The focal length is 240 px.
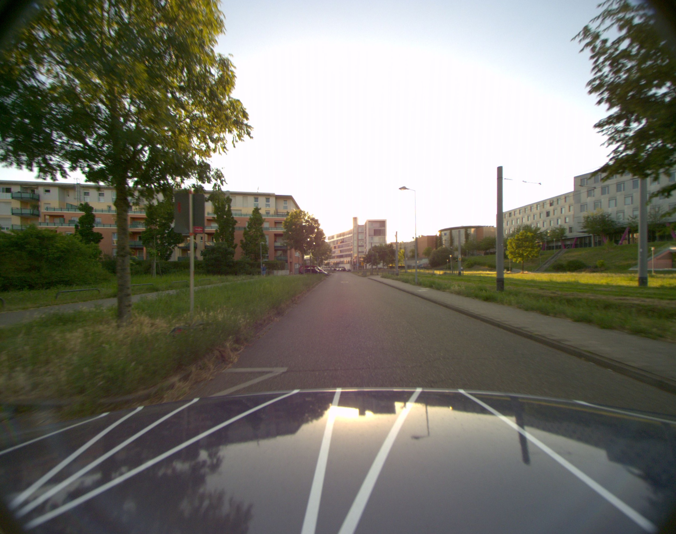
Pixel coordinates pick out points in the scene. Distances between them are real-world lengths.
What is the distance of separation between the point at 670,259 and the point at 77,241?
91.3 m

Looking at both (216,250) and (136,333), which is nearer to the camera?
(136,333)

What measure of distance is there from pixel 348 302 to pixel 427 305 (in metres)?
3.47

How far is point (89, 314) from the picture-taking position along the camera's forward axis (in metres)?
6.65

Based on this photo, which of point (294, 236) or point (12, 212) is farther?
point (12, 212)

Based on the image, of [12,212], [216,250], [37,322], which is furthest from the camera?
[12,212]

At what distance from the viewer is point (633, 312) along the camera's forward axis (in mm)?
7340

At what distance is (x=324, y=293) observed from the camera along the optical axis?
14828 mm

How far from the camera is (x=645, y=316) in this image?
7.03 m

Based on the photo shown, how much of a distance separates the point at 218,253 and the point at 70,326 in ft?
90.3

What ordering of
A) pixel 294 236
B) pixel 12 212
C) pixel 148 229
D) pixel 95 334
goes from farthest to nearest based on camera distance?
pixel 12 212 → pixel 148 229 → pixel 294 236 → pixel 95 334

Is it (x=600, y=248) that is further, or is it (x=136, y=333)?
(x=600, y=248)

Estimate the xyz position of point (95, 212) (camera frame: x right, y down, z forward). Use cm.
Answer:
(-4374, -1021, 4259)

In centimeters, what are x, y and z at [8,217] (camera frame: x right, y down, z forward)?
(-5886, -937, 4227)

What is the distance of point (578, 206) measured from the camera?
6864cm

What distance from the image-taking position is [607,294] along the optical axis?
34.4 ft

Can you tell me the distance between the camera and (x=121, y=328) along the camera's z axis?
486 cm

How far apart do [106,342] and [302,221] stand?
83.4 ft

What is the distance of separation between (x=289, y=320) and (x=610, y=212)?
93471mm

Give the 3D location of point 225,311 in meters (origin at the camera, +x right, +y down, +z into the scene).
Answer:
(-3.67, 1.35, 7.68)

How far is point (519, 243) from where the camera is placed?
51.1m

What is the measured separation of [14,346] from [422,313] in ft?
32.6

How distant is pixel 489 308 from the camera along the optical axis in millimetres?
8577
